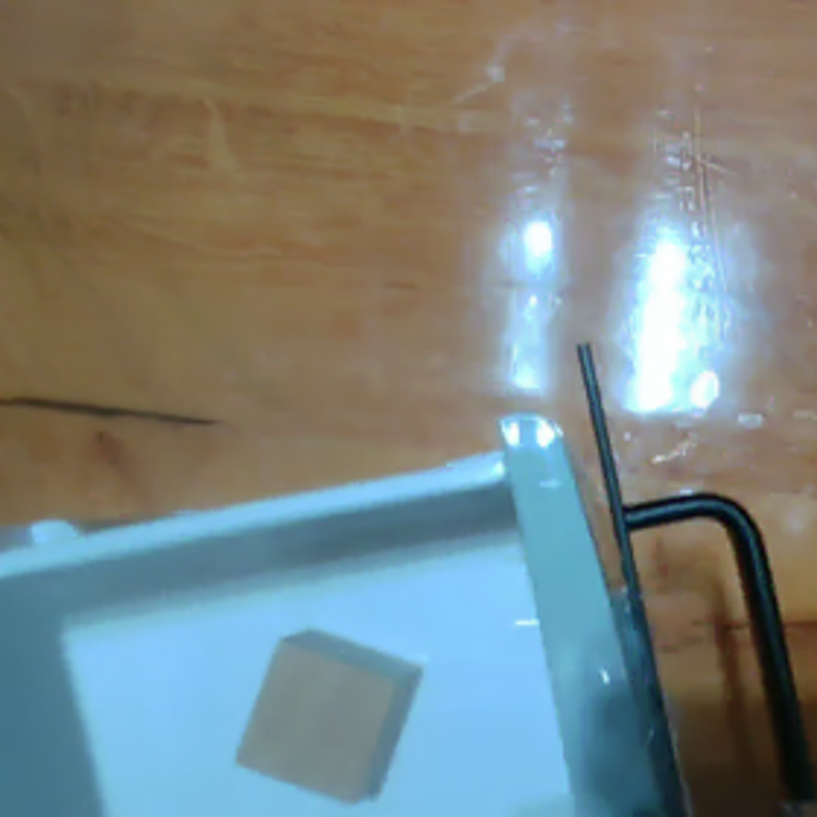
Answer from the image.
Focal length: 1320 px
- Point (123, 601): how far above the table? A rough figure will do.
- approximately 4 inches
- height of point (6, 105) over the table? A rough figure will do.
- approximately 0 inches
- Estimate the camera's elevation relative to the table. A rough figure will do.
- approximately 17 inches
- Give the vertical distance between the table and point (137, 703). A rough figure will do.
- approximately 4 inches
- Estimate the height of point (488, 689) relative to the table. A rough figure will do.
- approximately 4 inches
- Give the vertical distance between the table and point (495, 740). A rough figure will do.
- approximately 4 inches
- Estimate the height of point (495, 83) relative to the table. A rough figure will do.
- approximately 0 inches
